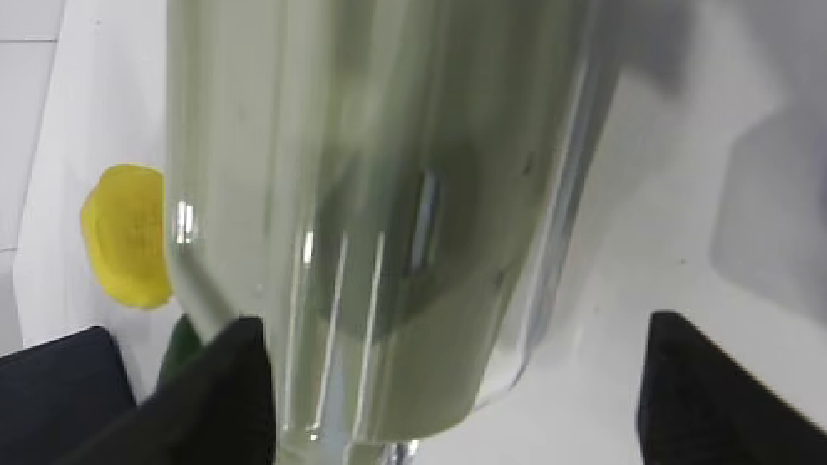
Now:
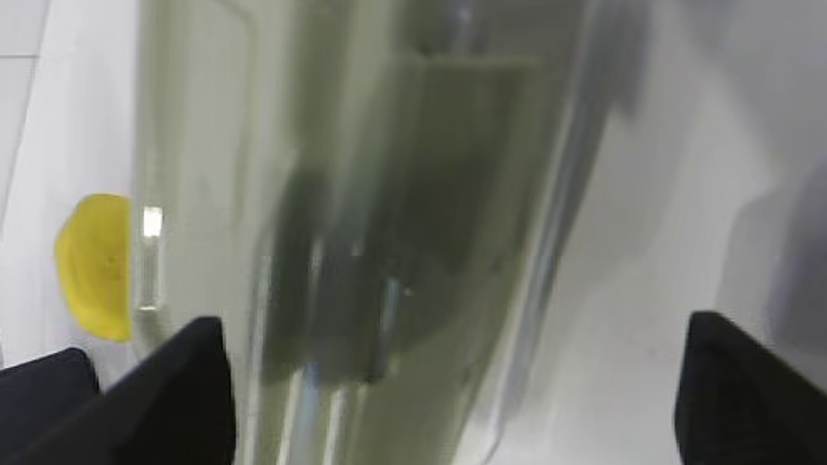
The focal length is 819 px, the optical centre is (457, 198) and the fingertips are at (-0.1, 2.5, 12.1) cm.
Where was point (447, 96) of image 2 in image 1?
out of view
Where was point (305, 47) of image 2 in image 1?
out of view
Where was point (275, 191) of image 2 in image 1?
[314, 100]
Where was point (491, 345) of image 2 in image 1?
[521, 255]
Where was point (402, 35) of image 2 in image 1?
out of view
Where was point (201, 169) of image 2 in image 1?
[237, 97]
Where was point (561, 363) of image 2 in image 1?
[587, 282]
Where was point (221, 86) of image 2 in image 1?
[255, 7]
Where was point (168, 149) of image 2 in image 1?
[201, 84]
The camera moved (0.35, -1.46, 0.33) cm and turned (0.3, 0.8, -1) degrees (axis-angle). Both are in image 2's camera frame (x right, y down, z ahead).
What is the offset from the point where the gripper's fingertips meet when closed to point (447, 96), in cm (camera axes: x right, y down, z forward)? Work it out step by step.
In image 1: out of view, so can't triangulate
Depth: about 10.9 cm
Right of the camera = (x - centre x) * depth / focal length = (447 - 457) * 10.9 / 819 = -0.1 cm
Down from the camera = (y - centre y) * depth / focal length = (96 - 198) * 10.9 / 819 = -1.4 cm
From the fingertips = (right, down, depth) - fingertips = (-0.1, -1.4, 10.9) - (-0.1, 2.5, 12.1) = (0.0, -3.9, -1.2) cm
Between the fingers? no
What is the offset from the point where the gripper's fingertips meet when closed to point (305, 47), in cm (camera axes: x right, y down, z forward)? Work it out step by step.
In image 1: out of view, so can't triangulate
Depth: about 11.7 cm
Right of the camera = (x - centre x) * depth / focal length = (305 - 457) * 11.7 / 819 = -2.2 cm
Down from the camera = (y - centre y) * depth / focal length = (47 - 198) * 11.7 / 819 = -2.2 cm
From the fingertips = (right, down, depth) - fingertips = (-2.2, -2.2, 11.7) - (-0.1, 2.5, 12.1) = (-2.1, -4.7, -0.4) cm
Between the fingers? no
